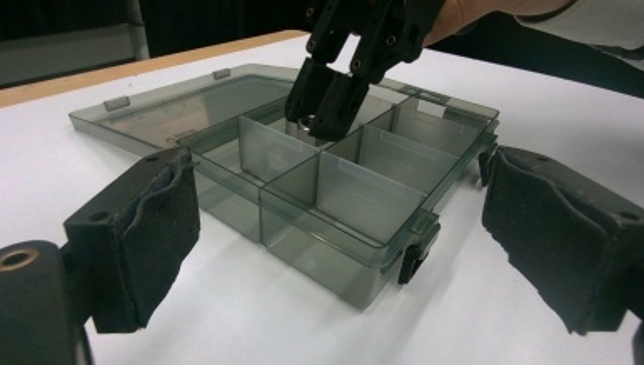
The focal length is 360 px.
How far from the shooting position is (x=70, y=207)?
207mm

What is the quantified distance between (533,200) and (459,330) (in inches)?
4.18

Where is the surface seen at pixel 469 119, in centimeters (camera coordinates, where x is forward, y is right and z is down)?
(28.2, 11.4, -4.9)

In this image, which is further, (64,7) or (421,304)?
(64,7)

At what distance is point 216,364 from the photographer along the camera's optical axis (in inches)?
5.56

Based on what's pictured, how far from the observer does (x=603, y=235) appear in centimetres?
6.5

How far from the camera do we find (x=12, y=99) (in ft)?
1.16

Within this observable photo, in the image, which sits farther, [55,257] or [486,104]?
[486,104]

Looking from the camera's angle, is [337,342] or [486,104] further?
[486,104]

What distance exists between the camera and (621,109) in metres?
0.45

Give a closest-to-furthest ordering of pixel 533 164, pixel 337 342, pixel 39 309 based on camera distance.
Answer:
pixel 39 309 → pixel 533 164 → pixel 337 342

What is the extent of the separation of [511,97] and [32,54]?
65.65 inches

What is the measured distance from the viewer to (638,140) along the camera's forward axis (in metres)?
0.37

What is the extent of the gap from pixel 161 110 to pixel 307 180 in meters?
0.19

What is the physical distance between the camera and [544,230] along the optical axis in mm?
78

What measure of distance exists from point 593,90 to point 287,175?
52.1cm

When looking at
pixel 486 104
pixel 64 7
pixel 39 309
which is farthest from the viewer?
pixel 64 7

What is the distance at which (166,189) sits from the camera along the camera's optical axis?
0.267 ft

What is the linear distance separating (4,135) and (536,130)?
46.7 cm

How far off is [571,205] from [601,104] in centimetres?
50.1

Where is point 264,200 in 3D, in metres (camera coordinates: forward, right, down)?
(0.171, -0.027, 0.009)

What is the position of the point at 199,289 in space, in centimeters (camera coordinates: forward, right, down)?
(17.0, -5.8, 5.0)

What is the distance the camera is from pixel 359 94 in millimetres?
207
